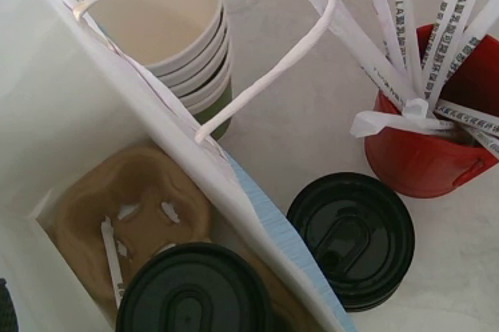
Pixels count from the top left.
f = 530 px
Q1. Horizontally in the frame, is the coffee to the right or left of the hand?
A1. left

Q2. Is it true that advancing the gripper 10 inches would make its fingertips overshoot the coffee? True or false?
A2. true

